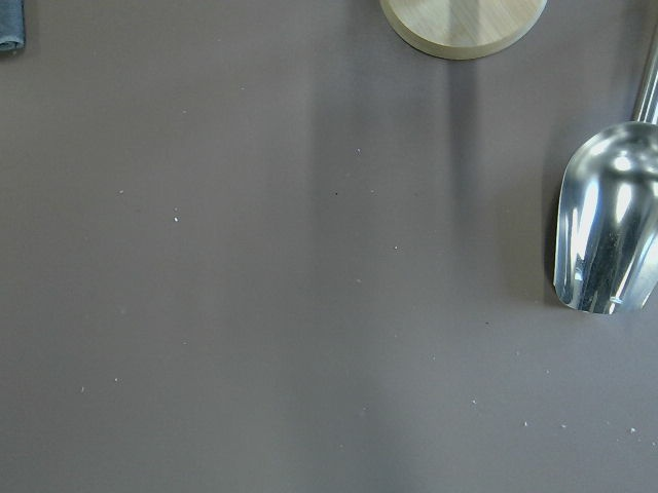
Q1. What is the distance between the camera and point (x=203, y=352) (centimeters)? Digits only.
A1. 41.7

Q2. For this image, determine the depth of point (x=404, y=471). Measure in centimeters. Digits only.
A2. 38.5

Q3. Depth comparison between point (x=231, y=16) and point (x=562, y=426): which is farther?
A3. point (x=231, y=16)

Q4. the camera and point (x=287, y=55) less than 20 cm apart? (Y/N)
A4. N

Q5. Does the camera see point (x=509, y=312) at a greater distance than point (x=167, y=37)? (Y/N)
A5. N

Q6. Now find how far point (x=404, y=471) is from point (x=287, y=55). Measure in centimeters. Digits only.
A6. 37.7

